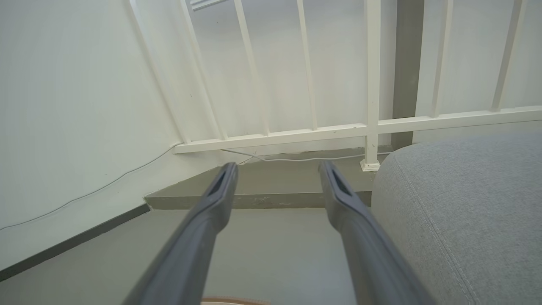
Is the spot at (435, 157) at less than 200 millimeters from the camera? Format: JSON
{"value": false}
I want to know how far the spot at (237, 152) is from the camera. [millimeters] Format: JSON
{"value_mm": 1002}
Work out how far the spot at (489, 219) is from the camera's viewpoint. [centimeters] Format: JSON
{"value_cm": 22.1}
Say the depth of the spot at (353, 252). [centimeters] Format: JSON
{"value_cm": 7.0}
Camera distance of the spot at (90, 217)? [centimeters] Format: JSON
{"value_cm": 82.9}
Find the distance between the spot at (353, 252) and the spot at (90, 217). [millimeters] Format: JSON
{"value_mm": 1105}
